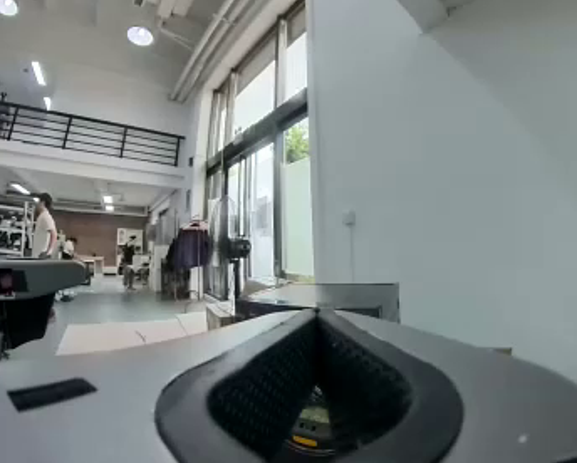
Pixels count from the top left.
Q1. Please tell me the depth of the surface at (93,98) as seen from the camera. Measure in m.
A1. 4.410

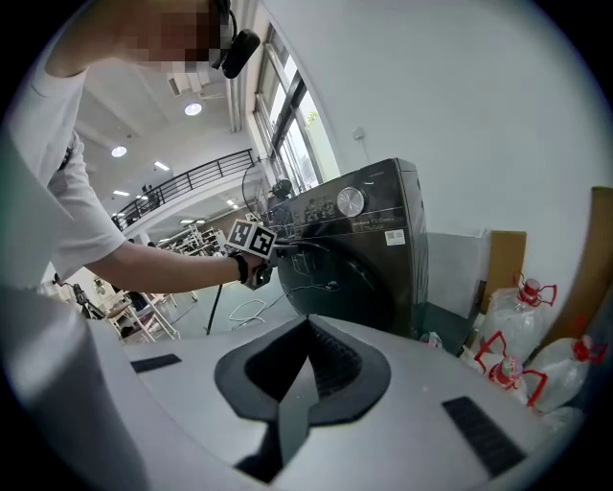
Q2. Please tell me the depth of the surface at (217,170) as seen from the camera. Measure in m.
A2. 4.572

